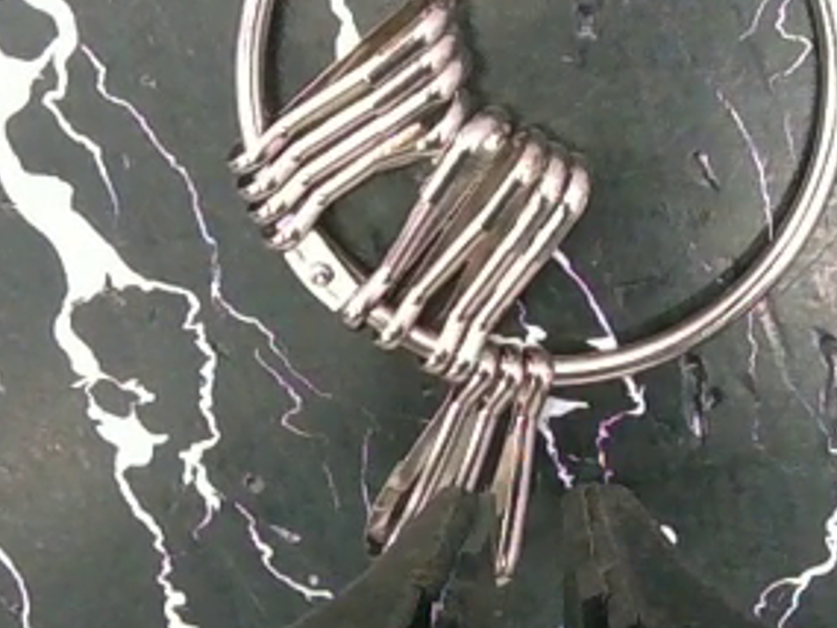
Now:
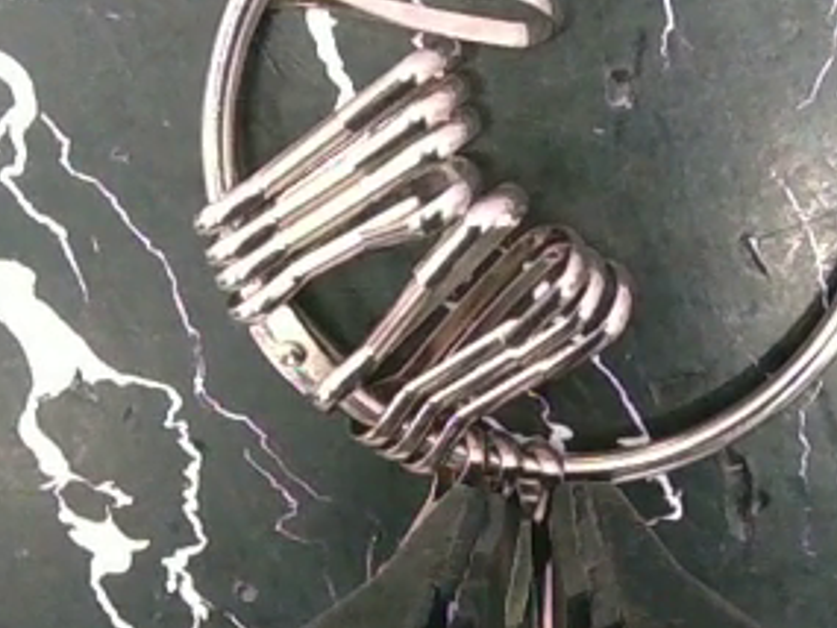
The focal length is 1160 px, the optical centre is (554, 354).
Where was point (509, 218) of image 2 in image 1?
[495, 140]
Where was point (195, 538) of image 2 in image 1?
[209, 432]
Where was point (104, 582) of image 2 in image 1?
[127, 474]
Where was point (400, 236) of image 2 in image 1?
[404, 158]
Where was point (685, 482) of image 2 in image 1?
[647, 380]
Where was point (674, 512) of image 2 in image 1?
[637, 407]
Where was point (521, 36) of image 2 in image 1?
out of view
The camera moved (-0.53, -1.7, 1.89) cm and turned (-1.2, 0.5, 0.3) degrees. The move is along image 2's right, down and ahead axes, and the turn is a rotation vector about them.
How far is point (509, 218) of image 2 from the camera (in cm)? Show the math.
Match in image 1: (495, 140)
Lens distortion: small
With the camera's turn undone = (495, 140) rotated by (1.2, -0.5, -0.3) degrees = (483, 115)
Shift in y = 115 − 218 = -103 px
Pixels from centre = 115 − 354 = -239 px
Depth = (focal length × move down − pixels from centre × move ahead) / shift = (1160 × (-1.7) − (-239) × 1.89) / (-103) = (-1972 − (-451.71)) / (-103) = -1520.29 / (-103) = 14.8 cm
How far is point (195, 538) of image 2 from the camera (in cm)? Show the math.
Match in image 1: (209, 432)
Lens distortion: small
With the camera's turn undone = (209, 432) rotated by (1.2, -0.5, -0.3) degrees = (199, 410)
Shift in y = 410 − 538 = -128 px
Pixels from centre = 410 − 354 = 56 px
Depth = (focal length × move down − pixels from centre × move ahead) / shift = (1160 × (-1.7) − 56 × 1.89) / (-128) = (-1972 − 105.84) / (-128) = -2077.84 / (-128) = 16.2 cm
